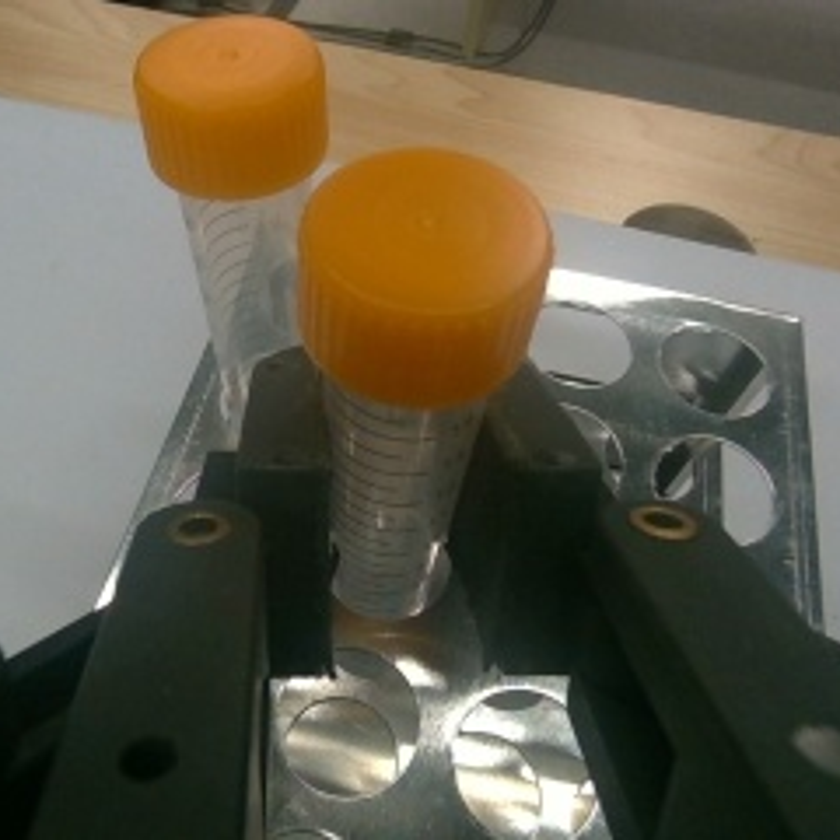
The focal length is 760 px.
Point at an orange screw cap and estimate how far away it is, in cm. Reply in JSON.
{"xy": [232, 78], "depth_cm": 7.9}
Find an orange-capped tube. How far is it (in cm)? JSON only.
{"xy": [428, 243], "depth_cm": 5.7}
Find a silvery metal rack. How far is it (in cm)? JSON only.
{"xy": [421, 747], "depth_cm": 9.7}
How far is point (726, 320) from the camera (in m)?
0.14
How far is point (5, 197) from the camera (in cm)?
25.5
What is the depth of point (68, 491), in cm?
19.7
